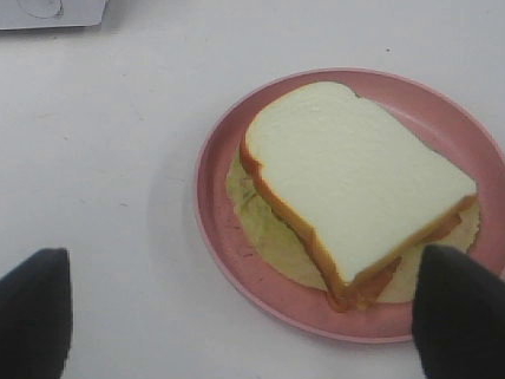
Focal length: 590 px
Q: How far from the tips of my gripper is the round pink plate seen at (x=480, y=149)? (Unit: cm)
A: 33.2 cm
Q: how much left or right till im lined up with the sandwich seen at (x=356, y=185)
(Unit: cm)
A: right by 7.5 cm
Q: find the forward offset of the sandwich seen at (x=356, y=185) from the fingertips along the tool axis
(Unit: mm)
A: 223 mm
